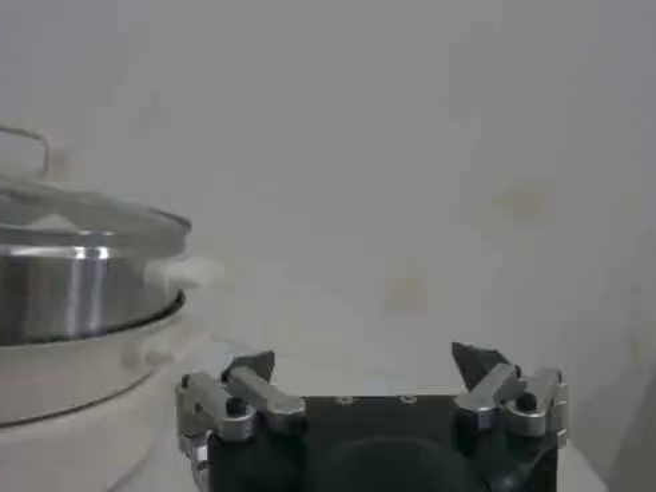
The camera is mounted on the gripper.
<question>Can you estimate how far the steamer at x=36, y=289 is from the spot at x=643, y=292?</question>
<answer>762 millimeters</answer>
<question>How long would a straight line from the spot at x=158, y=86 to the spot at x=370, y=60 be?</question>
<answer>338 millimeters</answer>
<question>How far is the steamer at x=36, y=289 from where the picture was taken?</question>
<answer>277 millimeters</answer>
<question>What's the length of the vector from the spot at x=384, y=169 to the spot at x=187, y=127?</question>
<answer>319 millimeters</answer>
